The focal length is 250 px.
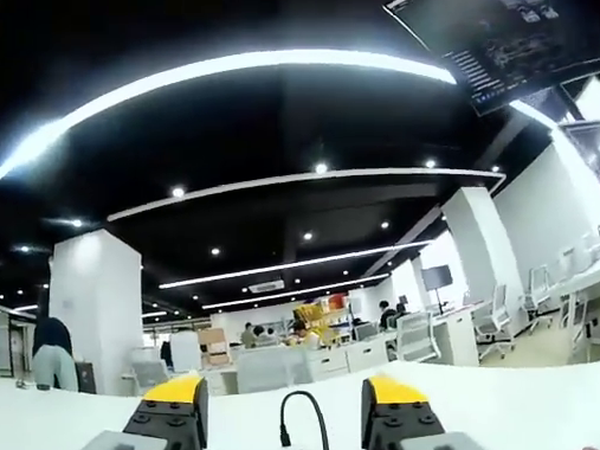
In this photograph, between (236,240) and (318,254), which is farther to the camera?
(318,254)

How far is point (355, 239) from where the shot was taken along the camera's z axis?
17.401ft

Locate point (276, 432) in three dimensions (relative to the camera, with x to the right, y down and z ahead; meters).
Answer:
(-0.042, 0.420, 0.379)

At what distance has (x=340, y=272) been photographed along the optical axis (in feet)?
17.96

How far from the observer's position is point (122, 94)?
3.870 feet

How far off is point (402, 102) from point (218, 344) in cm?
358.6

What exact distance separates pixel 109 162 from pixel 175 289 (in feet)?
10.98

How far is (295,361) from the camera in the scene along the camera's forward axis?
131.7cm

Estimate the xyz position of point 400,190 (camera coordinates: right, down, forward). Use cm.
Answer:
(160.2, -59.0, 375.7)

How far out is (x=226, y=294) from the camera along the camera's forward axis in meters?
5.04

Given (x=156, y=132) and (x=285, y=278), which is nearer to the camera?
(x=156, y=132)

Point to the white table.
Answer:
(492, 419)

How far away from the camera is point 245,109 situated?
2.21 meters

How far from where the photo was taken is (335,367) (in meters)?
1.99

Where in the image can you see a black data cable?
(324, 443)

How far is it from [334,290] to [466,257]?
304.3cm

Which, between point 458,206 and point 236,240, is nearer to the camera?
point 458,206

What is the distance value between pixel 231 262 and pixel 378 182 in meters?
3.26

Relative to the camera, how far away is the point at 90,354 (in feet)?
5.62
